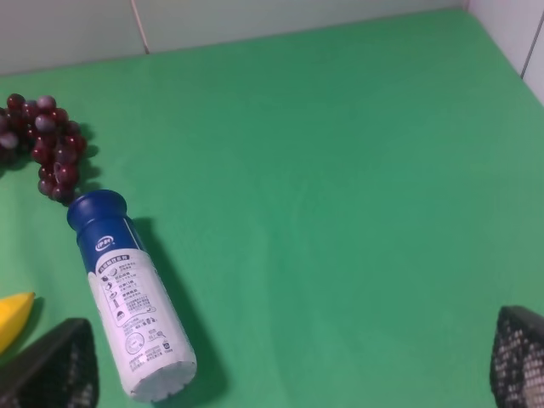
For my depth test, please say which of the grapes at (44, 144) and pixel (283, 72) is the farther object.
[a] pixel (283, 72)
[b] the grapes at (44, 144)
a
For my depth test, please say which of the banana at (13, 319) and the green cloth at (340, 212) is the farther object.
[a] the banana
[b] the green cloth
b
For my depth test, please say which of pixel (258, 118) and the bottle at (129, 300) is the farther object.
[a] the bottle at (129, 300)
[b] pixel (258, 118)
b
